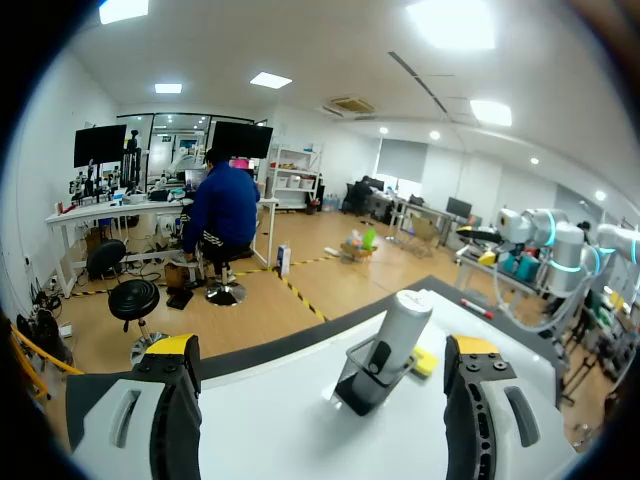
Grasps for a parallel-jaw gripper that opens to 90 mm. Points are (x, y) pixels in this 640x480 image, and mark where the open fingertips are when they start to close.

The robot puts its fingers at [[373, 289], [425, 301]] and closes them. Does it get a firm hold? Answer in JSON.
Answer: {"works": false, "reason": "misses"}

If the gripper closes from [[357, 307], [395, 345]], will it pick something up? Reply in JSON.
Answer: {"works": false, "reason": "misses"}

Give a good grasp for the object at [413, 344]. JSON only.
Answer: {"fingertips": [[373, 304], [437, 341]]}

